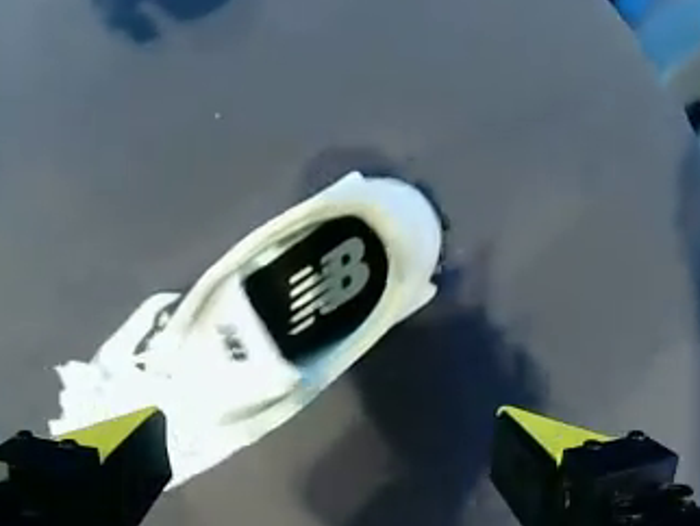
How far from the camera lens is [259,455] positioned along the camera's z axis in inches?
11.72

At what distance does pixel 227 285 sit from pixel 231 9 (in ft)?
0.713

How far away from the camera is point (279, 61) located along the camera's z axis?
0.958ft

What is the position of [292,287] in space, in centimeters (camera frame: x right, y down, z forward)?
(-3.2, 1.4, 25.7)

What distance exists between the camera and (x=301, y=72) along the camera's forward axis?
0.292 m

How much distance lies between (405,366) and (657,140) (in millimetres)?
254

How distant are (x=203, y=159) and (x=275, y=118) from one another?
0.056 meters

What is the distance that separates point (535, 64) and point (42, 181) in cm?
38.3

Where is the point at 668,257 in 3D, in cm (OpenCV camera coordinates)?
(24.0, -0.1, 28.6)

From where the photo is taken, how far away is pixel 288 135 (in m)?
0.293

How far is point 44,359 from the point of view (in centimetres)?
30.2

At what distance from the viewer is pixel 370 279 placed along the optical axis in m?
0.250

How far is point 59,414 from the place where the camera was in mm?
302

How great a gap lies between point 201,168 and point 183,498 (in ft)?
0.806

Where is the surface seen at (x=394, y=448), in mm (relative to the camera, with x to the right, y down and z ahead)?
(31, 127, 295)

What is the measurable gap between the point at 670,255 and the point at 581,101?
13.4 cm

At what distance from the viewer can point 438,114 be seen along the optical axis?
0.950 feet

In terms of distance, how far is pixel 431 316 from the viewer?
0.293 m
